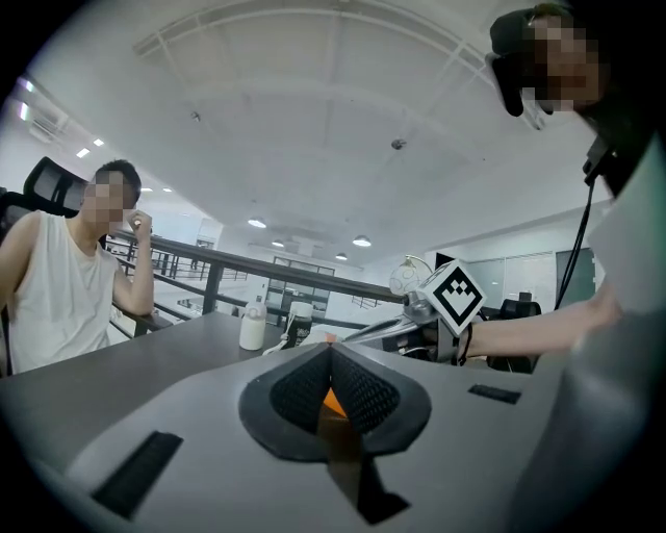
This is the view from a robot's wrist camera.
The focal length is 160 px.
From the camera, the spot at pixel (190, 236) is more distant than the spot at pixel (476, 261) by 0.59 m.
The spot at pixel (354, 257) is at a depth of 6.18 m.
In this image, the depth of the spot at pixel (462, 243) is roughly 2.43 m.
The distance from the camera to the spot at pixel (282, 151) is 2.78 m.
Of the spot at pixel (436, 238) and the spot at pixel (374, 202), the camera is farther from the spot at pixel (374, 202).
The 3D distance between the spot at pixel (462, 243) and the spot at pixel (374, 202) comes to 2.28 m.
